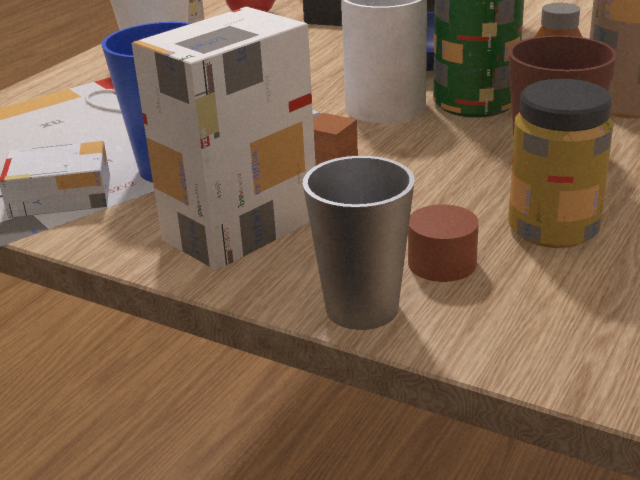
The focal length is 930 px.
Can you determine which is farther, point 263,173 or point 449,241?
point 263,173

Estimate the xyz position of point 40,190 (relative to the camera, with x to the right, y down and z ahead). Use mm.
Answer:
(-219, -39, 727)

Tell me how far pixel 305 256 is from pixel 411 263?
7.8 centimetres

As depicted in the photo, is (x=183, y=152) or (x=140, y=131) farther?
(x=140, y=131)

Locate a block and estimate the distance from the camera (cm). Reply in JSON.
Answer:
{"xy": [334, 137], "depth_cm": 76.4}

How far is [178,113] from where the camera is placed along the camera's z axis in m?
0.608

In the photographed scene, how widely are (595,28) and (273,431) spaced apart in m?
0.820

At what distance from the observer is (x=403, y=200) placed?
0.541 meters

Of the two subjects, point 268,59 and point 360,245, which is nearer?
point 360,245

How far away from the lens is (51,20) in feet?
10.852

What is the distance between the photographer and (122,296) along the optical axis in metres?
0.656

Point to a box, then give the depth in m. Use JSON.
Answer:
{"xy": [228, 131], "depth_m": 0.616}

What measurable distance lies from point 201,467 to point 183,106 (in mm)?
867

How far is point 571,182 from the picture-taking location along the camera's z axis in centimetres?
62.6

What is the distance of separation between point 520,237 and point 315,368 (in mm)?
190

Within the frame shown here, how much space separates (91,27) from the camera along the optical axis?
321.5 centimetres

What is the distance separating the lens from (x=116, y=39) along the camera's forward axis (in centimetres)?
75.9

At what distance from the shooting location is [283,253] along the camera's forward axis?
67.0cm

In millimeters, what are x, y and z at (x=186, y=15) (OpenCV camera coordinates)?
(-146, -245, 1015)
